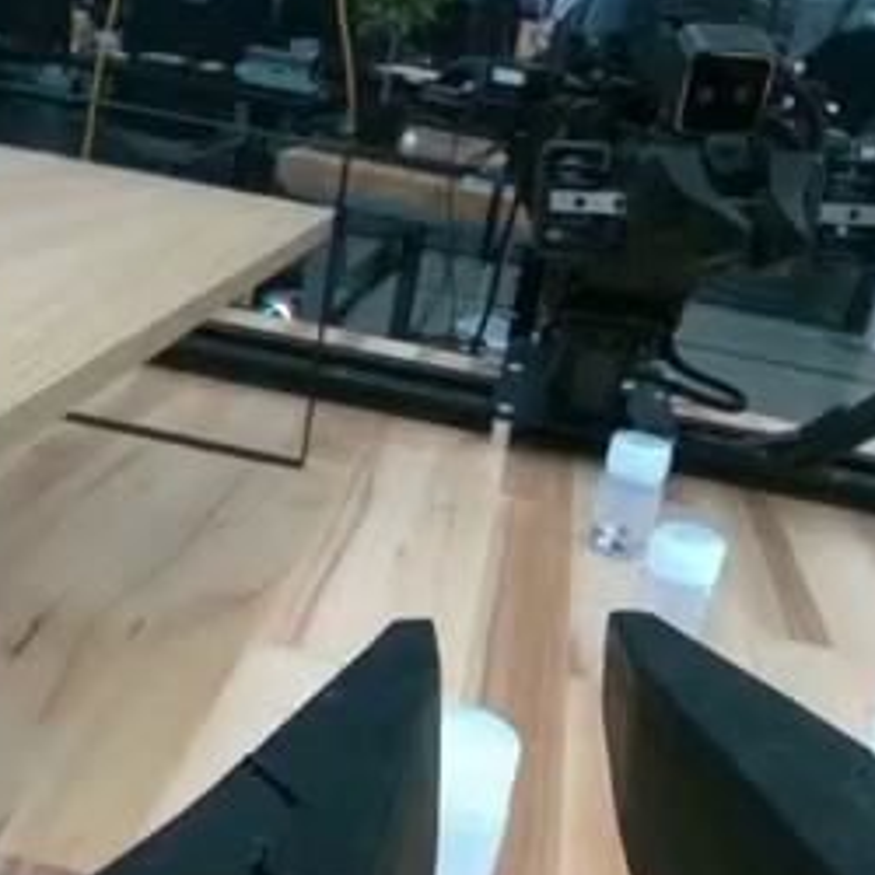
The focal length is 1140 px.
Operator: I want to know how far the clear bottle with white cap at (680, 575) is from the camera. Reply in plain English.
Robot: Along the camera's viewing axis, the clear bottle with white cap at (680, 575) is 0.487 m out.
